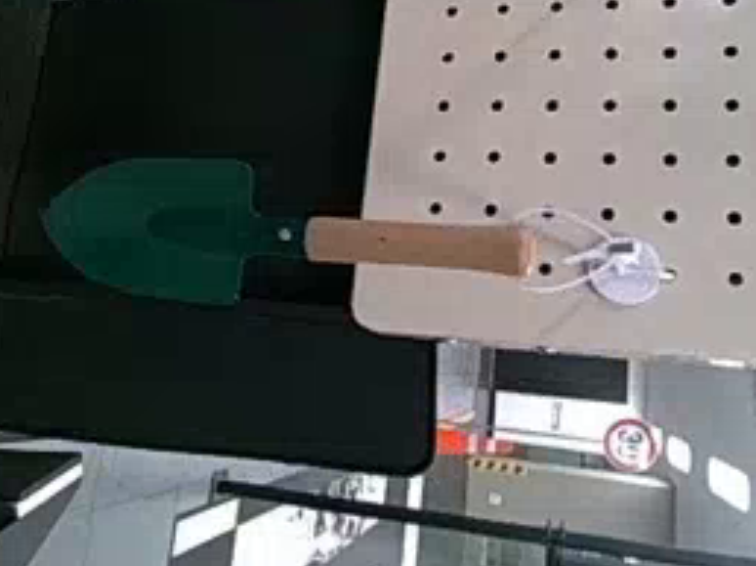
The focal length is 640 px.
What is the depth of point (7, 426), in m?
0.404
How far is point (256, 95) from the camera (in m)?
0.402
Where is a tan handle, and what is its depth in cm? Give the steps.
Location: (496, 250)
Edge pixels: (309, 236), (534, 253)
Size in pixels = sqrt((534 - 309)^2 + (253 - 236)^2) = 226 px
True size: about 8.7 cm
Distance from the camera = focal length * true size / size in pixels = 640 * 8.7 / 226 = 24.6 cm
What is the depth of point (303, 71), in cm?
39.8
